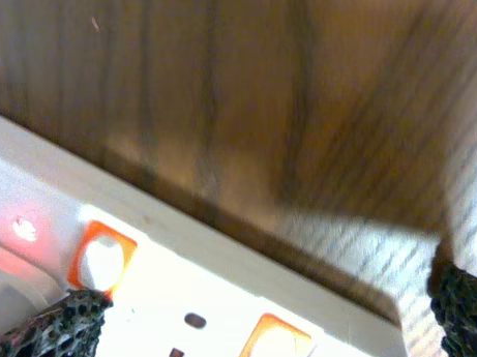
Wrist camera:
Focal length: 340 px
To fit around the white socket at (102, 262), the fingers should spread 1.2 centimetres.
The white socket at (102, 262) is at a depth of 9.6 centimetres.
